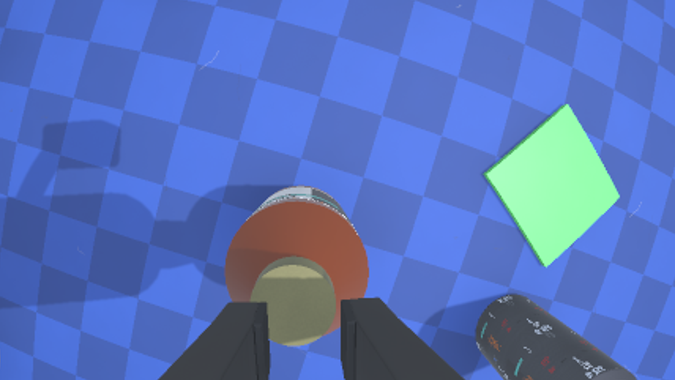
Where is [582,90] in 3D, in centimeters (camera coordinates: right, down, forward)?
(18.3, -7.6, 29.8)

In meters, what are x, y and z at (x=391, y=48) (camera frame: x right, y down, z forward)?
(0.037, -0.094, 0.288)

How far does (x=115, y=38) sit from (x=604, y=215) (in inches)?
14.99

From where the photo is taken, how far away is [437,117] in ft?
0.962

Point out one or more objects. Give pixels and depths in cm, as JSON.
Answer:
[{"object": "tile", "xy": [554, 185], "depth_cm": 29.6}, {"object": "can", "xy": [559, 376], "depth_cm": 19.5}, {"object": "bottle", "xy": [297, 278], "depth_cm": 15.0}]

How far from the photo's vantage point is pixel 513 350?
24.3cm

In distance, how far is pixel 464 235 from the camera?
0.301m

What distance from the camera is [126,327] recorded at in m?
0.291

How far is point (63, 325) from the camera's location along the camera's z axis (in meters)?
0.288

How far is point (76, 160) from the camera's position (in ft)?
0.918

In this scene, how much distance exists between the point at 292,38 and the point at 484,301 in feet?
0.738

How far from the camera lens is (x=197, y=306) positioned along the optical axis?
29.3 cm

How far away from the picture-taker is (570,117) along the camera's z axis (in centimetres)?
29.3

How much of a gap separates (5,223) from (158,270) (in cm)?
13.5

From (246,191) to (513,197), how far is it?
0.180 metres
